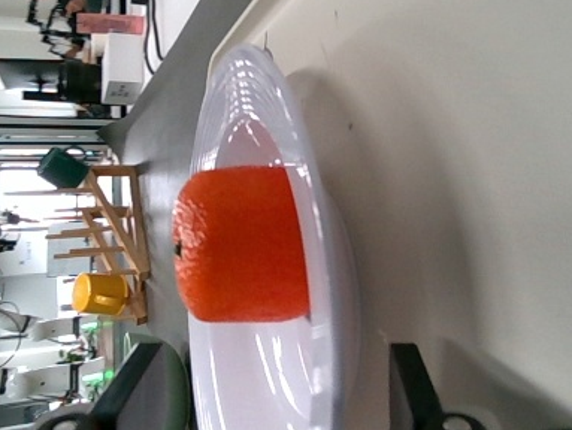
Can you tell how far point (x=405, y=302) is from the camera? Answer: It's 18.5 centimetres away.
How far back from point (x=496, y=202) is point (x=387, y=38) along the optical axis? Answer: Roughly 4.7 centimetres.
Give me the direct distance from the plate near (x=268, y=111) to point (x=387, y=38). Answer: Estimated: 4.8 centimetres.
Is it more than 9 centimetres from the camera to the plate near (x=268, y=111)? Answer: Yes
I'd like the distance from the camera to point (x=432, y=14). Answer: Roughly 16.5 centimetres from the viewpoint.
what is the distance from camera to point (x=61, y=157) minus the distance to point (x=191, y=35) Answer: I'd say 52.3 centimetres.
Could you estimate how far point (x=139, y=47) is from the camera? Answer: 108.7 centimetres.
